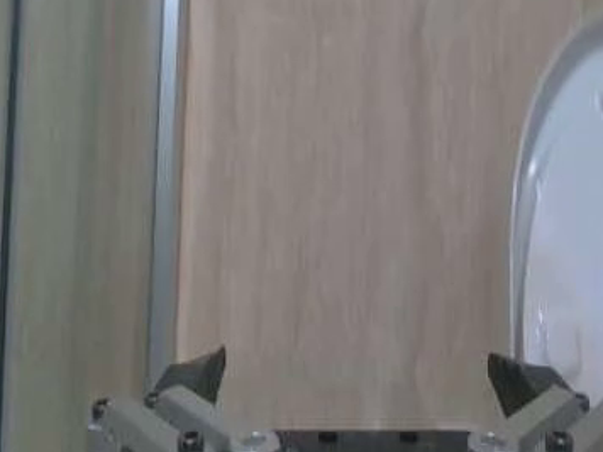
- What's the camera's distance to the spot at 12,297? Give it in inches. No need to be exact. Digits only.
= 17
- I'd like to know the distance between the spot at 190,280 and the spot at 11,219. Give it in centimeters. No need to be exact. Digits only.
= 41
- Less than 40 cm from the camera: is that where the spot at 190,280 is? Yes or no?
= No.
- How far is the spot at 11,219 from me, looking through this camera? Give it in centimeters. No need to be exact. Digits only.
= 45
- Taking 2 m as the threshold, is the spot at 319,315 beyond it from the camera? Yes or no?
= No.
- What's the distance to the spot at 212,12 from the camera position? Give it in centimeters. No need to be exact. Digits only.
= 84
